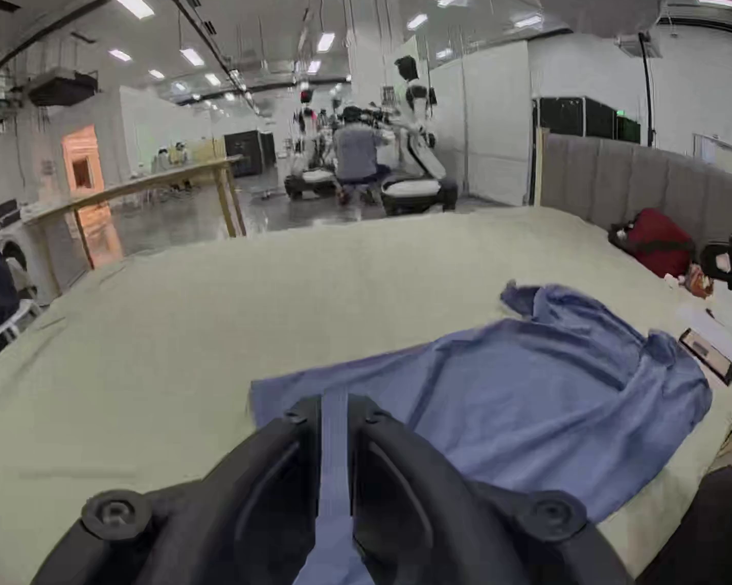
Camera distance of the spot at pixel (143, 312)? ~53.2 cm
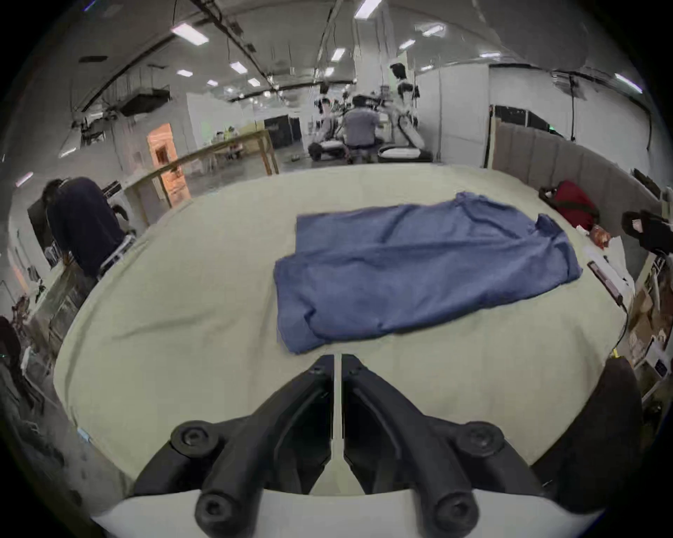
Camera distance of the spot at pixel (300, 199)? ~56.3 cm
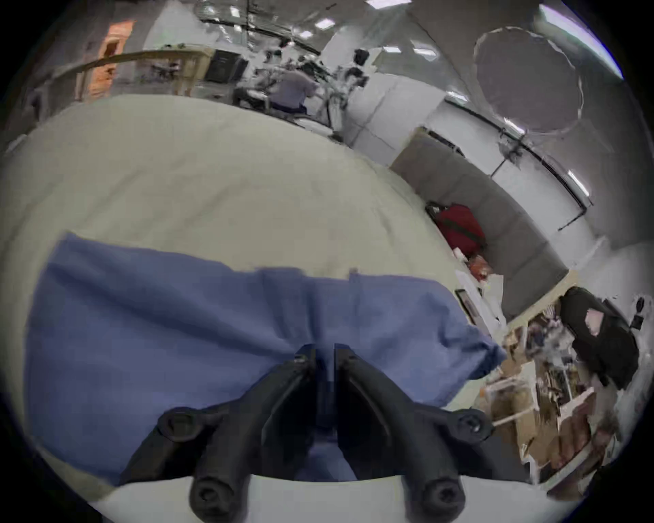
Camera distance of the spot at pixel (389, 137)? ~240.1 cm
